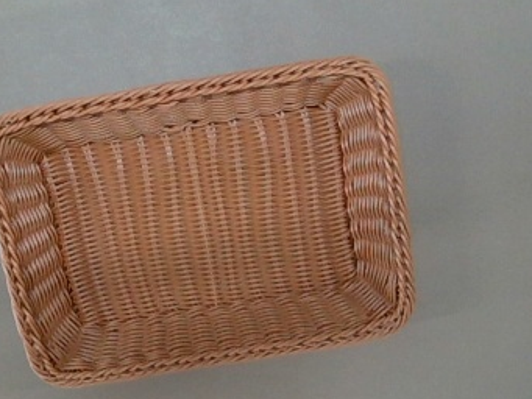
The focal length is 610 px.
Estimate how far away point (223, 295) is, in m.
0.57
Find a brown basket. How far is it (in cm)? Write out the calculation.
Pixel: (214, 220)
Opposite edges: (1, 254), (403, 190)
Apparent size = √((403 − 1)² + (254 − 190)²) = 407 px
Real size ≈ 34.0 cm
Depth = focal length × real size / apparent size = 610 × 34.0 / 407 = 51.0 cm
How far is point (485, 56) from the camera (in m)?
0.55
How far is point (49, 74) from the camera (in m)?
0.54
